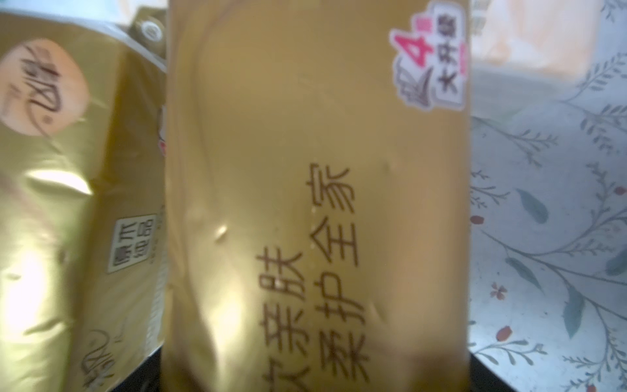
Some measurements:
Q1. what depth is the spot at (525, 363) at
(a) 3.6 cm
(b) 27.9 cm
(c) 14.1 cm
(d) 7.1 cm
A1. c

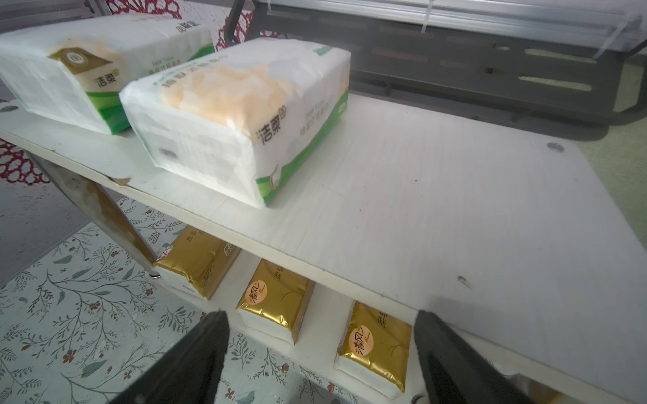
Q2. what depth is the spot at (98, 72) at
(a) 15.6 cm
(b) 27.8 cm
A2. a

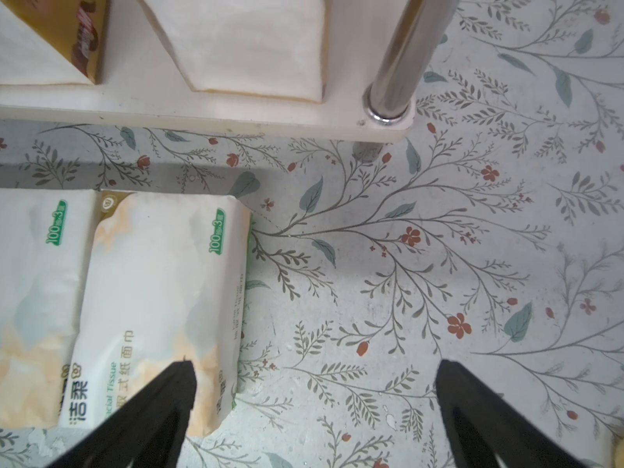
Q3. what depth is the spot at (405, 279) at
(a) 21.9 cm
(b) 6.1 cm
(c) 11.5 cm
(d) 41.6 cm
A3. a

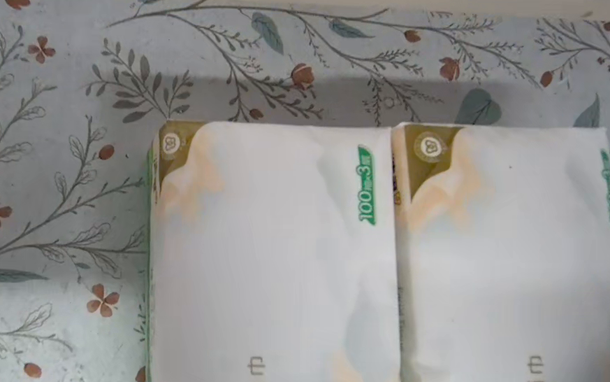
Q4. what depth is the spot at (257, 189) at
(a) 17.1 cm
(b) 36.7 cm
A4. a

